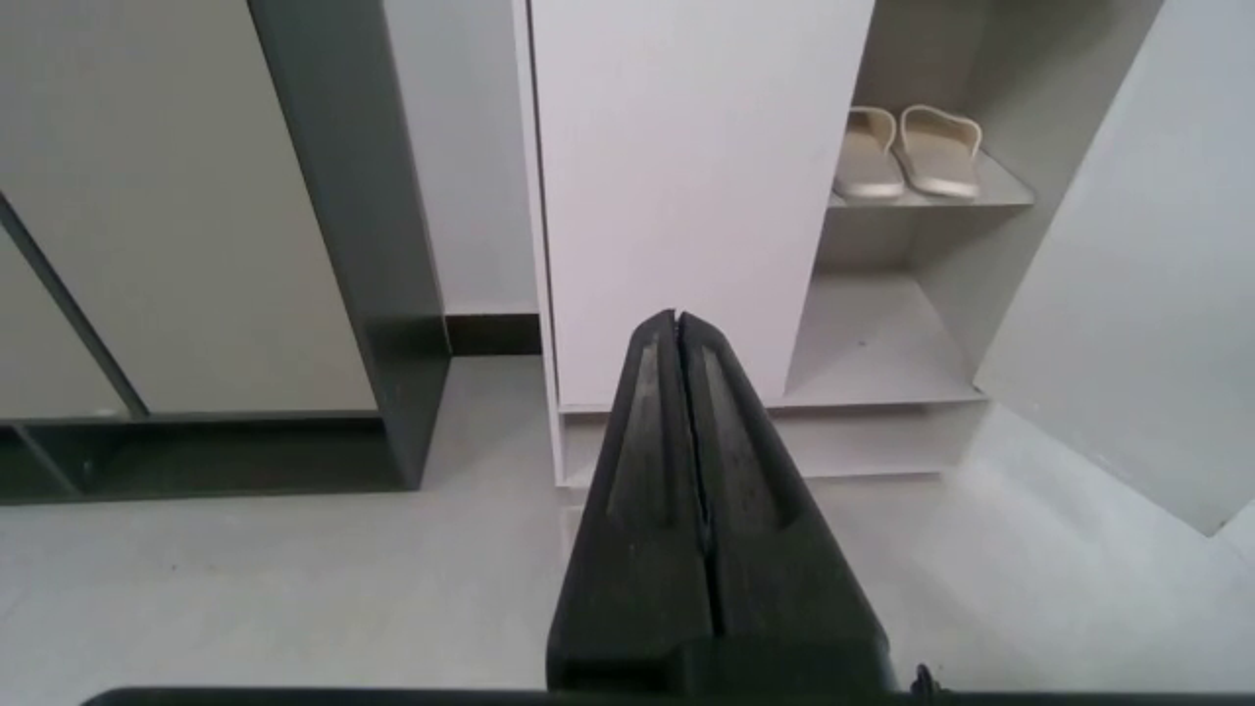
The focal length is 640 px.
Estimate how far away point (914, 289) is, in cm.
75.3
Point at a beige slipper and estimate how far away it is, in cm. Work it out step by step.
Pixel: (938, 136)
Edges: (894, 146), (974, 155)
Apparent size = √((974 − 894)² + (155 − 146)²) = 81 px
Real size ≈ 7.3 cm
Distance = focal length × real size / apparent size = 640 × 7.3 / 81 = 57.7 cm
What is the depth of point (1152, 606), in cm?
62.8
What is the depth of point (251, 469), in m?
0.656
